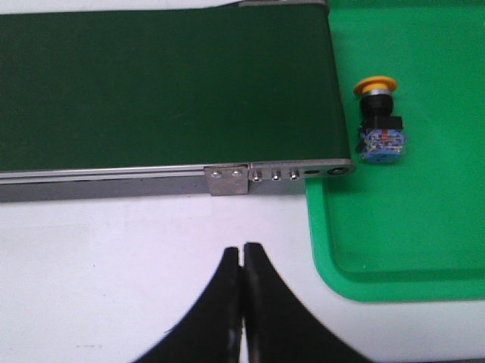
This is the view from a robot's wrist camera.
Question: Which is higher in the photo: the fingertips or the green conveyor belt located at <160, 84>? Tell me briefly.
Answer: The green conveyor belt located at <160, 84> is higher in the photo.

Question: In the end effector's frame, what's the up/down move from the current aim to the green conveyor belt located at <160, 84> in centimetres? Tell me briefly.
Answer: About 3.3 centimetres up.

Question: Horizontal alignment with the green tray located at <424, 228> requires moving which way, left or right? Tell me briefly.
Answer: Easy: right.

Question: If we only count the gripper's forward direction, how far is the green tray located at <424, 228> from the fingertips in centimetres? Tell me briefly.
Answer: About 18.9 centimetres along the axis.

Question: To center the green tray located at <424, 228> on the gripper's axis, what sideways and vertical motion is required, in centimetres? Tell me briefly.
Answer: Go 15.4 centimetres right and 8.7 centimetres down.

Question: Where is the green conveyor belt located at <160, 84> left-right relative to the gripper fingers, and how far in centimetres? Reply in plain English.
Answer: Roughly 6.7 centimetres left for the green conveyor belt located at <160, 84>.

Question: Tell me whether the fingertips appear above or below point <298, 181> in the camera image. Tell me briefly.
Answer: The fingertips appear below point <298, 181> in the camera image.

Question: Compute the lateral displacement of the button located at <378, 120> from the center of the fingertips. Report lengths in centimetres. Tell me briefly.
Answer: Estimate: 11.5 centimetres right.

